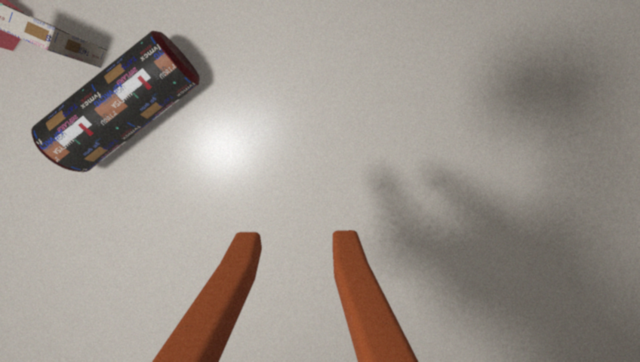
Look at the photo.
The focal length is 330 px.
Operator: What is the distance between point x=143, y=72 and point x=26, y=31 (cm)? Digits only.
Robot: 8
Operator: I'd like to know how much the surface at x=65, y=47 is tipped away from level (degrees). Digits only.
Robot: 90
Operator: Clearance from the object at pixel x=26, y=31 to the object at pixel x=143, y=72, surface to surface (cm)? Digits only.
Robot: 2
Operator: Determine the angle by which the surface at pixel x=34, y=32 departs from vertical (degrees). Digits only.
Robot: 90
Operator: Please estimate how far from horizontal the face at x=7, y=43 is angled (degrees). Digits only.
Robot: 90
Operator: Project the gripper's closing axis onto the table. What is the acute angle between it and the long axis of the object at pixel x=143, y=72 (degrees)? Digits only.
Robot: 36
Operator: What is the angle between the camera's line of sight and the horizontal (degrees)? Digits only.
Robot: 81
